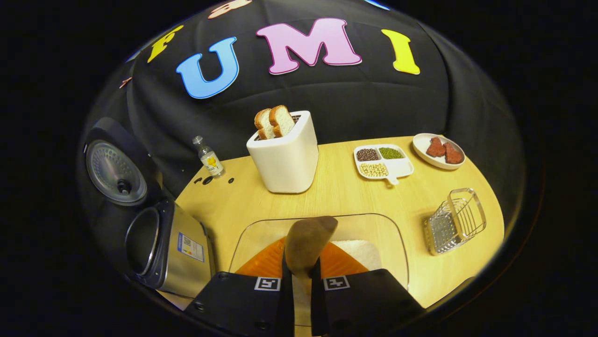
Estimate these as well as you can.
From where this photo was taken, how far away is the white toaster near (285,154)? 296 millimeters.
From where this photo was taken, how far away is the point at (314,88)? 481 millimeters.
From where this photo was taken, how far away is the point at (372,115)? 548 millimeters.
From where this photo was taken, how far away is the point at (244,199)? 400 millimeters.
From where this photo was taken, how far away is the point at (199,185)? 528 millimeters.
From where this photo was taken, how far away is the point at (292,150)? 295 millimeters.
